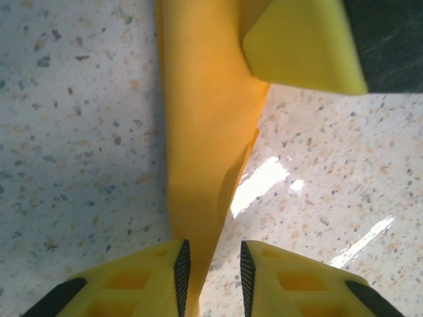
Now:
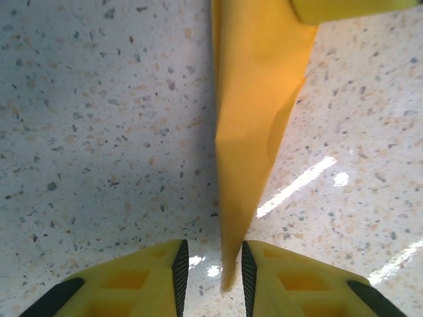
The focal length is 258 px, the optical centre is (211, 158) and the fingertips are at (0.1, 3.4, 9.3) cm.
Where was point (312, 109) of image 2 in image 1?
[263, 161]
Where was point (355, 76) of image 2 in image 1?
[302, 128]
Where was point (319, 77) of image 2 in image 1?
[269, 130]
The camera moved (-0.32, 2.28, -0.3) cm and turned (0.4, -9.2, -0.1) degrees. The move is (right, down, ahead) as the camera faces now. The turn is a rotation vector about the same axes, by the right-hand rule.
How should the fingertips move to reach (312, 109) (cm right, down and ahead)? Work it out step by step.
Match in image 1: (263, 161)
Lens distortion: small
Corrected for the turn = (263, 161) rotated by (-0.4, 9.2, 0.1) degrees = (308, 163)
Disparity in y = 163 - 109 = 54 px
Pixels from centre = 163 - 158 = 5 px
Depth = (focal length * move down - pixels from centre * move ahead) / disparity = (258 * 2.28 - 5 * (-0.3)) / 54 = (588.24 - (-1.5)) / 54 = 589.74 / 54 = 10.9 cm
Right of the camera = (x - centre x) * depth / focal length = (312 - 211) * 10.9 / 258 = 4.3 cm
Down from the camera = (y - centre y) * depth / focal length = (109 - 158) * 10.9 / 258 = -2.1 cm
Offset = (right, down, depth) - fingertips = (4.3, -2.1, 10.9) - (0.1, 3.4, 9.3) = (4.2, -5.5, 1.6) cm
Between the fingers? no
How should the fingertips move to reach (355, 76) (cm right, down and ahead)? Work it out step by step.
Match in image 1: (302, 128)
Lens distortion: small
Corrected for the turn = (302, 128) rotated by (-0.4, 9.2, 0.1) degrees = (352, 128)
Disparity in y = 128 - 76 = 52 px
Pixels from centre = 128 - 158 = -30 px
Depth = (focal length * move down - pixels from centre * move ahead) / disparity = (258 * 2.28 - (-30) * (-0.3)) / 52 = (588.24 - 9) / 52 = 579.24 / 52 = 11.1 cm
Right of the camera = (x - centre x) * depth / focal length = (355 - 211) * 11.1 / 258 = 6.2 cm
Down from the camera = (y - centre y) * depth / focal length = (76 - 158) * 11.1 / 258 = -3.5 cm
Offset = (right, down, depth) - fingertips = (6.2, -3.5, 11.1) - (0.1, 3.4, 9.3) = (6.1, -6.9, 1.8) cm
Between the fingers? no
